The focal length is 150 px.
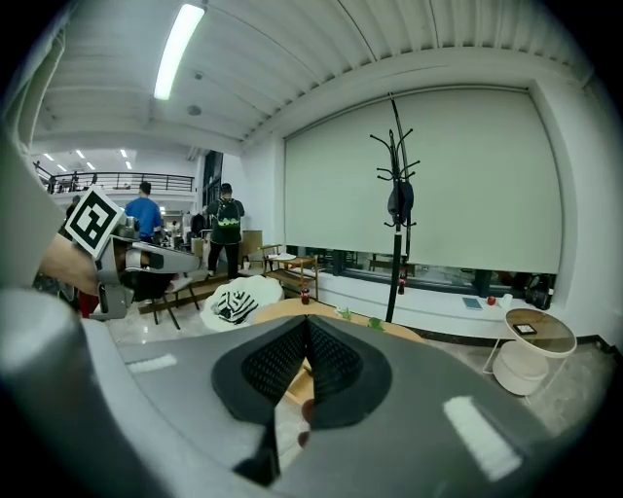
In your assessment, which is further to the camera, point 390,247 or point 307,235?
point 307,235

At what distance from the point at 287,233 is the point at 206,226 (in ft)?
14.931

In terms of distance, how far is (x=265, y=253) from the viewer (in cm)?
194.0

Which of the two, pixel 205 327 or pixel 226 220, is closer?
pixel 205 327

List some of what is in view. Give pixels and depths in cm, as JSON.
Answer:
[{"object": "table", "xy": [321, 310], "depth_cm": 92.4}]

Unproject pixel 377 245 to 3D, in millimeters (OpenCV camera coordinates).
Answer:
(699, 61, 1446)

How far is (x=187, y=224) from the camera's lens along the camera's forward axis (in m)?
5.599

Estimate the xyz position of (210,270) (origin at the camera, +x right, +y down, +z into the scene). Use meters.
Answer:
(-1.671, 0.528, 2.192)

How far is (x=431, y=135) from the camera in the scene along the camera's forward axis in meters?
0.968

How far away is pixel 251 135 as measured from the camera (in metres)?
2.205

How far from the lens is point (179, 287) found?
1.172m

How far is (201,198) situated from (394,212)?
7123 mm

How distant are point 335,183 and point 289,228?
950 mm

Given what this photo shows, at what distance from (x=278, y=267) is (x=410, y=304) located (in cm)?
158.2

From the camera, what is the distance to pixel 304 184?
1.961m

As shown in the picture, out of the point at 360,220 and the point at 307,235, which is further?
the point at 307,235

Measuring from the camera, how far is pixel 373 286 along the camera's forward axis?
4.860 ft

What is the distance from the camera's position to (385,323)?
728mm
